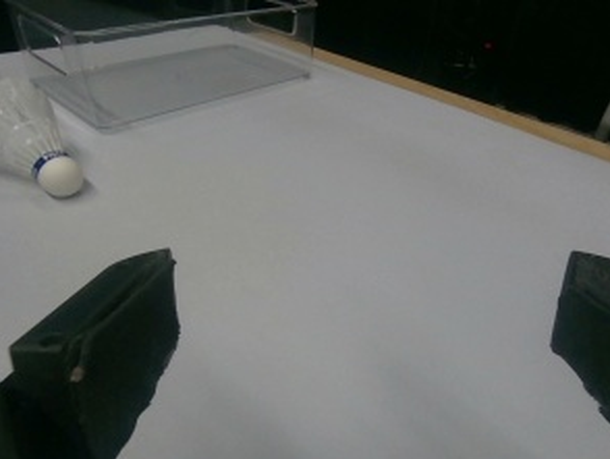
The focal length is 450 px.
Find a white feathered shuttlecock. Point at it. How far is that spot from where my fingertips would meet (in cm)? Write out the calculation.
Where the fingertips would meet: at (354, 275), depth ≈ 11.2 cm
White feathered shuttlecock: at (9, 131), depth ≈ 28.6 cm
Ahead = object depth - fingertip depth = 28.6 - 11.2 = 17.4 cm
Right of the fingertips ≈ -20.6 cm
Down from the fingertips ≈ -8.1 cm
Distance = sqrt(ahead^2 + right^2 + down^2) = sqrt(17.4^2 + (-20.6)^2 + (-8.1)^2) = 28.2 cm
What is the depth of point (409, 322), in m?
0.227
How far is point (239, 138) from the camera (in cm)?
37.9
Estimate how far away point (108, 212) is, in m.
0.283
